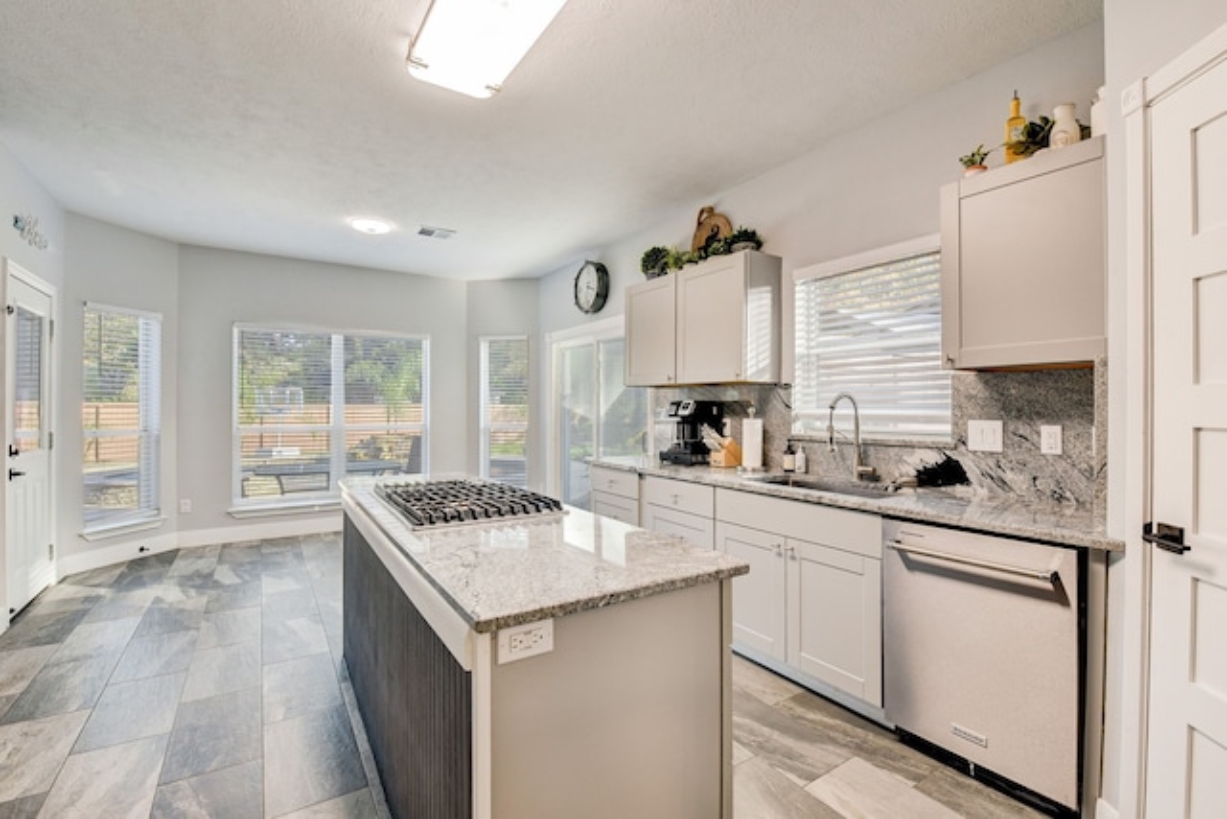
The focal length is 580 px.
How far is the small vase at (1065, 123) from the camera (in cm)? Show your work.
Edge pixels: (1065, 103), (1065, 146)
Physical span: about 15.0 cm
Span in the image = 146 - 103 = 43 px
Depth = focal length * physical span / span in the image = 580 * 15.0 / 43 = 202.3 cm
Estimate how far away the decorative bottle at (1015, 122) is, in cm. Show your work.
Edge pixels: (1016, 90), (1011, 163)
Physical span: about 27.2 cm
Span in the image = sqrt((1016 - 1011)^2 + (163 - 90)^2) = 73 px
Depth = focal length * physical span / span in the image = 580 * 27.2 / 73 = 216.1 cm
